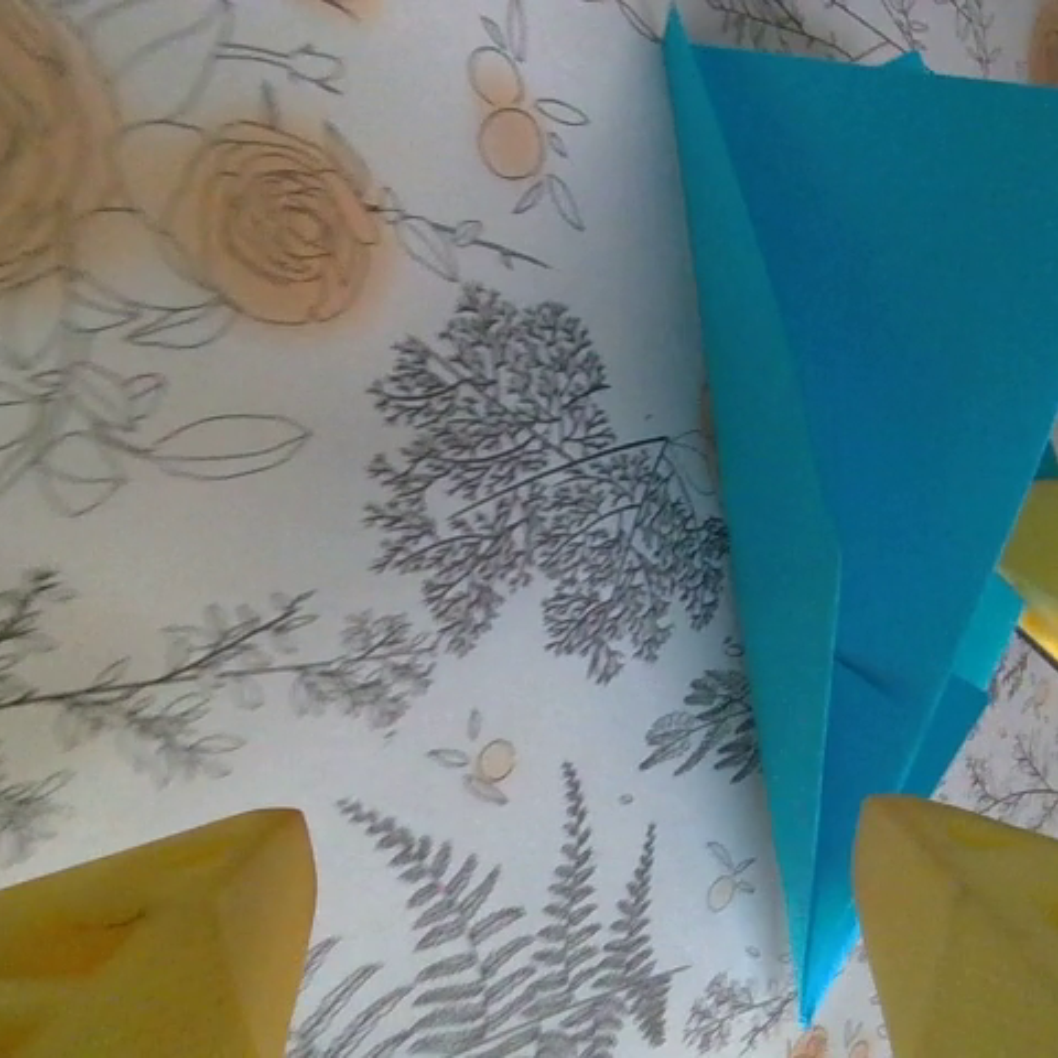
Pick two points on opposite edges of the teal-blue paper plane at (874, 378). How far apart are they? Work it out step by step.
Actual size: about 16.4 cm
Edge pixels: (785, 902), (926, 74)
Size in the image = sqrt((926 - 785)^2 + (902 - 74)^2) = 840 px
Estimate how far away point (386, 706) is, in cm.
13.3
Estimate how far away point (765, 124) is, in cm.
15.2
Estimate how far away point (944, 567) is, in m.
0.144
